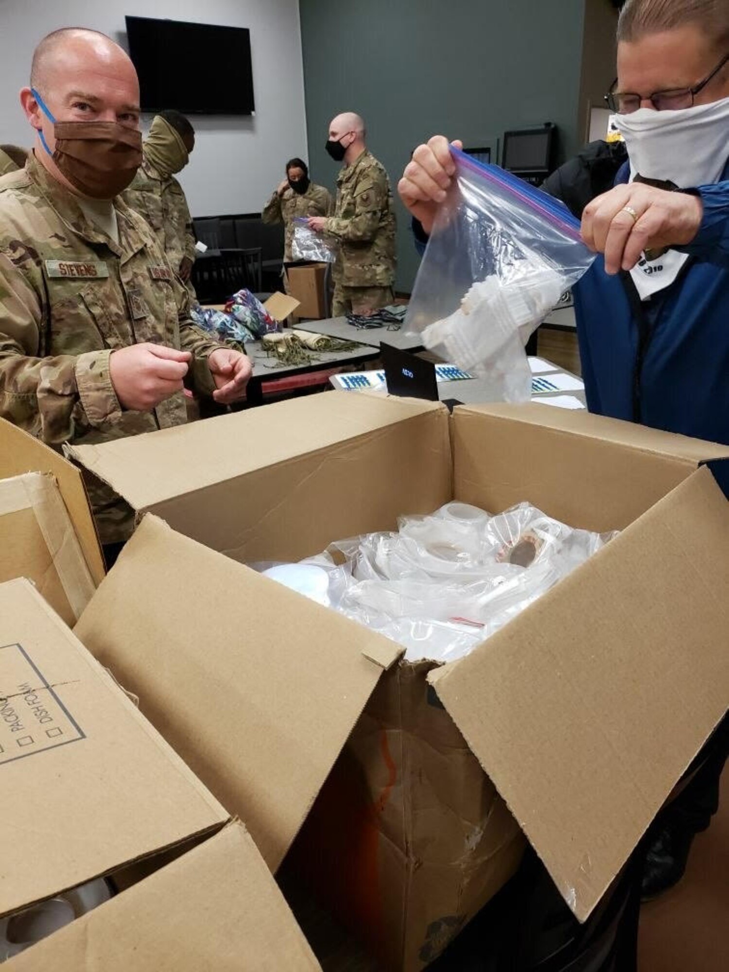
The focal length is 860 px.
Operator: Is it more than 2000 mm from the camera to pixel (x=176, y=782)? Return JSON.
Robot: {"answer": false}
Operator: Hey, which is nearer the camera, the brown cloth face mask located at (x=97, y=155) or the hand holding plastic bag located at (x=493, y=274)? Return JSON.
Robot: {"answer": "hand holding plastic bag"}
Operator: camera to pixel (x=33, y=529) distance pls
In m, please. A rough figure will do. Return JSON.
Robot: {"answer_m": 0.90}
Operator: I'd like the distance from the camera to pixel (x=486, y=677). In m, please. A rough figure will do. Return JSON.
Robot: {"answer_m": 0.68}
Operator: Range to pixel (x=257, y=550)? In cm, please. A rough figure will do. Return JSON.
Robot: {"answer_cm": 102}
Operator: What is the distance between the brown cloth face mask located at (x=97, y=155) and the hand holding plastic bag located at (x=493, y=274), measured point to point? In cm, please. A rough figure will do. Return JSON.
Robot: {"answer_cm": 66}
